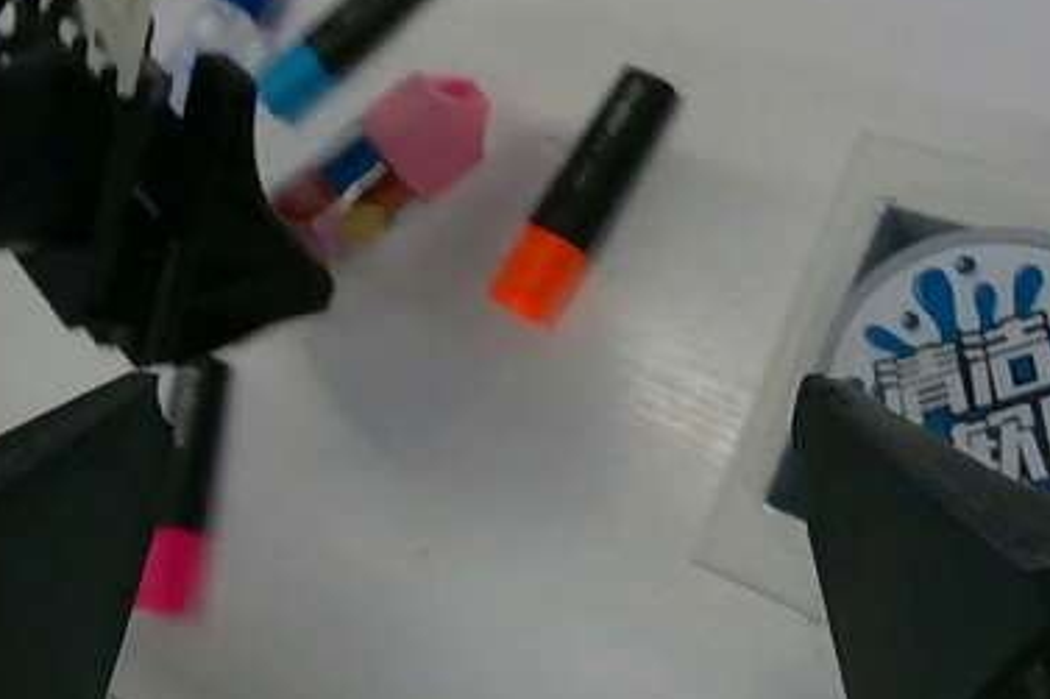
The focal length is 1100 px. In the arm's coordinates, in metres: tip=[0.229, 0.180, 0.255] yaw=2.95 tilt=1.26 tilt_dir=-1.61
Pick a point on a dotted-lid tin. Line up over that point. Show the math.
Dotted-lid tin: pixel (1012, 377)
Spot straight below the gripper: (704, 506)
Gap right in the image ≈ 0.067 m
Gap up in the image ≈ 0.014 m
Image right, in the arm's axes = (cos(yaw), sin(yaw)) = (cos(2.95), sin(2.95)) = (-0.982, 0.190)
Image up, in the arm's axes = (-sin(yaw), cos(yaw)) = (-0.190, -0.982)
Move = gap right * image right + gap up * image up = 0.067 * (-0.982, 0.190) + 0.014 * (-0.190, -0.982) = (-0.068, -0.001) m
Target = tip + move = (0.229, 0.180) + (-0.068, -0.001) = (0.161, 0.179) m
Distance to move = sqrt((-0.068)^2 + (-0.001)^2) = 0.068 m
Lined up to begin with (within 0.02 m)? 0.068 >= 0.02, so no
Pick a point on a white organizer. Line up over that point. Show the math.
White organizer: pixel (745, 533)
Spot straight below the gripper: (704, 506)
Gap right in the image ≈ 0.008 m
Gap up in the image ≈ -0.007 m
Image right, in the arm's axes = (cos(yaw), sin(yaw)) = (cos(2.95), sin(2.95)) = (-0.982, 0.190)
Image up, in the arm's axes = (-sin(yaw), cos(yaw)) = (-0.190, -0.982)
Move = gap right * image right + gap up * image up = 0.008 * (-0.982, 0.190) + (-0.007) * (-0.190, -0.982) = (-0.007, 0.008) m
Target = tip + move = (0.229, 0.180) + (-0.007, 0.008) = (0.222, 0.188) m
Distance to move = sqrt((-0.007)^2 + 0.008^2) = 0.011 m
Lined up to begin with (within 0.02 m)? 0.011 < 0.02, so yes
